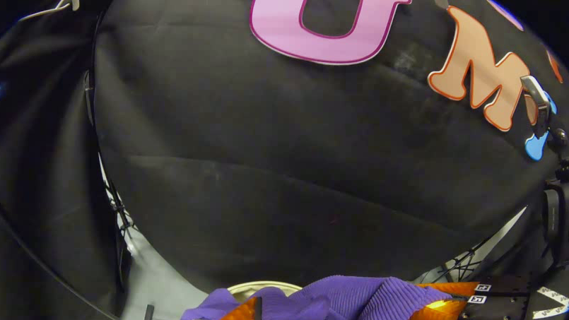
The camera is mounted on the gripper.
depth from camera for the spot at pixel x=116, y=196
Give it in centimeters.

approximately 47.0 centimeters

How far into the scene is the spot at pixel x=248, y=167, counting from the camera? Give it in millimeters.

approximately 446 millimeters

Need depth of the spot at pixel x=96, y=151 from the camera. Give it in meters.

approximately 0.397 meters

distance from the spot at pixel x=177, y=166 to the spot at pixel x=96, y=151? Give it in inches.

approximately 8.8 inches

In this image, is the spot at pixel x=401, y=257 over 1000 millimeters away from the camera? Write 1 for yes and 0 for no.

0

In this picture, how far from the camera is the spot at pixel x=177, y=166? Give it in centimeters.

approximately 42.5 centimeters

